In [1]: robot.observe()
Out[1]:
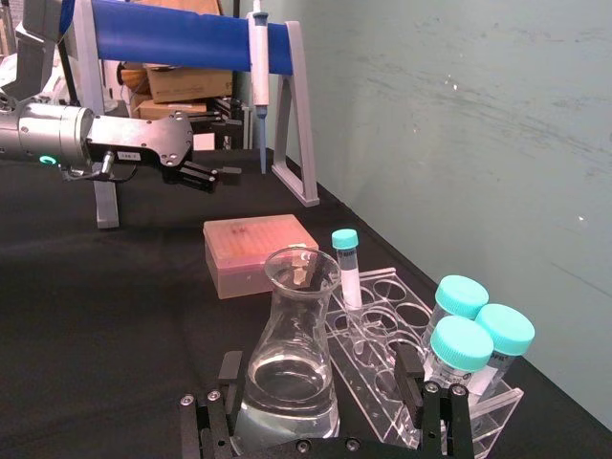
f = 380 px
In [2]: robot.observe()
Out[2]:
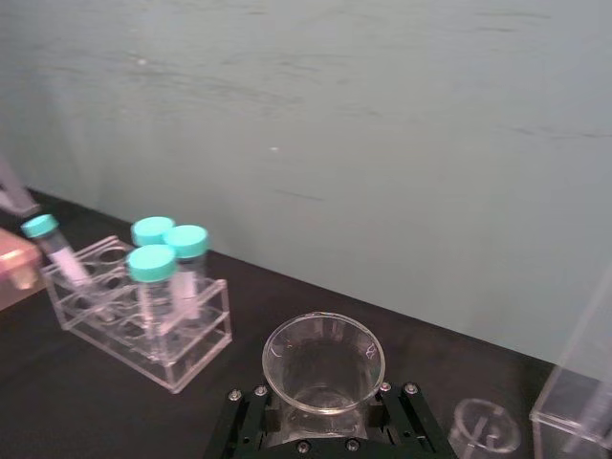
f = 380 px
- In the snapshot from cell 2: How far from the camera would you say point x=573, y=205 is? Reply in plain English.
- 20.5 in.
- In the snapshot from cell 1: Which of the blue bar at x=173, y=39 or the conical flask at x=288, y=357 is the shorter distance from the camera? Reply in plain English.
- The conical flask is closest.
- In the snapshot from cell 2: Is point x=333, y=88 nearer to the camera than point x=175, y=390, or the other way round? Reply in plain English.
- That would be point x=175, y=390.
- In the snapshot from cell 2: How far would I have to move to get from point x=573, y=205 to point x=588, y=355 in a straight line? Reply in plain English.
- That's roughly 10.7 in.
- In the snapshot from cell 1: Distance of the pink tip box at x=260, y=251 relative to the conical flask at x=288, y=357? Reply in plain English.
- I get 7.6 in.
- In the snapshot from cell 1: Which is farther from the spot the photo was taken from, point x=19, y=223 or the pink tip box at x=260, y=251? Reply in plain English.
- Point x=19, y=223, I'd say.
